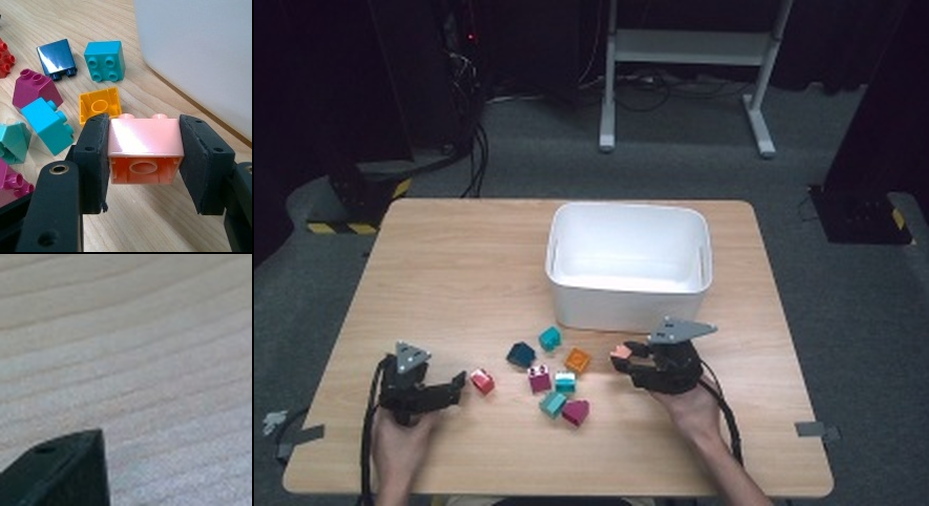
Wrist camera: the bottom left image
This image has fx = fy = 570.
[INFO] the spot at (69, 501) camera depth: 7.9 cm
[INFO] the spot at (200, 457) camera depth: 11.1 cm
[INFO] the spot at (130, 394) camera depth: 12.2 cm
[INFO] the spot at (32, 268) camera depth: 14.8 cm
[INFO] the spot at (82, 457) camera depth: 8.4 cm
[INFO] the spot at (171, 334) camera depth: 12.9 cm
